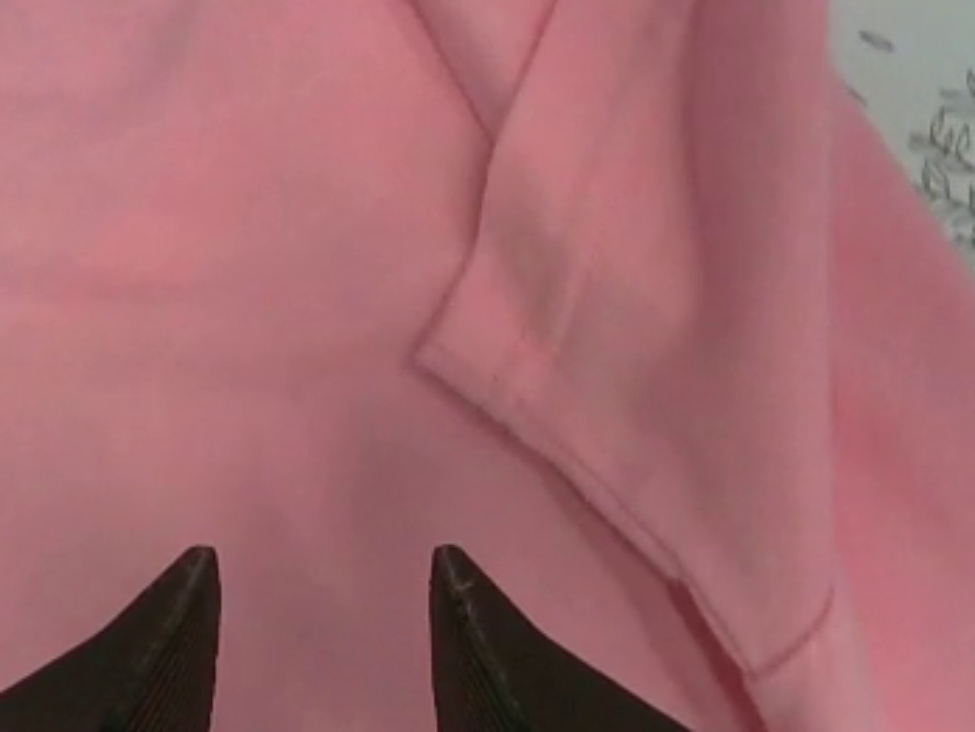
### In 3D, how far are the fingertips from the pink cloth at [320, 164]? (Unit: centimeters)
9.2 centimeters

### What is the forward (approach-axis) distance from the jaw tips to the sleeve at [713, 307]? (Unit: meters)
0.062 meters

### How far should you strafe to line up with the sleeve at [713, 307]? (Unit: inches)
2.7 inches right

